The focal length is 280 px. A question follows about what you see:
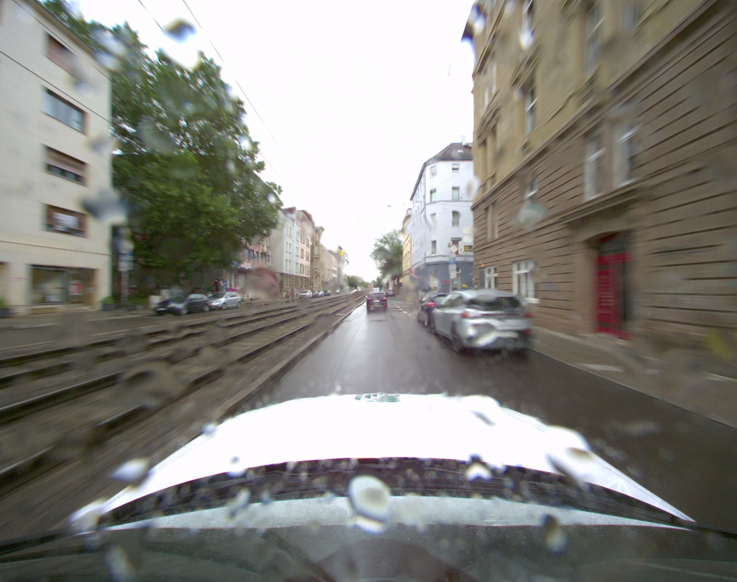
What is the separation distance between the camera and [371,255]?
75.9m

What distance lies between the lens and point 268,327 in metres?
11.0

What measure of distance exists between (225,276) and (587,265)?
117 feet

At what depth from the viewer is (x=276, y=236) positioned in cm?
4875

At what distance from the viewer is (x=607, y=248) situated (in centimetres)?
790

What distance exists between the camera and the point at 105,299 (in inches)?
736

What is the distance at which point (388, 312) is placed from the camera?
19.7 meters

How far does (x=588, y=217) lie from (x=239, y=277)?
38.8m

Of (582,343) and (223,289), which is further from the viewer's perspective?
(223,289)

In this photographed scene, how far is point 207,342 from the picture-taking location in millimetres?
8061

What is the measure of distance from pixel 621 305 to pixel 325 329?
916 centimetres

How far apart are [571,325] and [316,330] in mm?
8675

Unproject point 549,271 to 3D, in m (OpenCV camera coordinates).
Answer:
(6.25, -0.63, 9.79)

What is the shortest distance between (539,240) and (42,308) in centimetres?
2549

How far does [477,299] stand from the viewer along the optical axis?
6.63 meters

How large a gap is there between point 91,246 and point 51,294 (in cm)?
350

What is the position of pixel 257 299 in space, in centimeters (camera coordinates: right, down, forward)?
(-1820, 151, 4323)

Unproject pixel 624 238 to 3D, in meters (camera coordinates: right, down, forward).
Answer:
(6.19, -1.24, 6.81)

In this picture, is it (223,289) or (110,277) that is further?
(223,289)

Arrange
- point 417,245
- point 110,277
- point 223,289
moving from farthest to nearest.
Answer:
1. point 417,245
2. point 223,289
3. point 110,277

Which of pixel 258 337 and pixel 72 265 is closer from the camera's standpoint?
pixel 258 337

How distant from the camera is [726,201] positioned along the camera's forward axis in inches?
188

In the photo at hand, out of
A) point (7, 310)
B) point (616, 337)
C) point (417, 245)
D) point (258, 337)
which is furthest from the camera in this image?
point (417, 245)
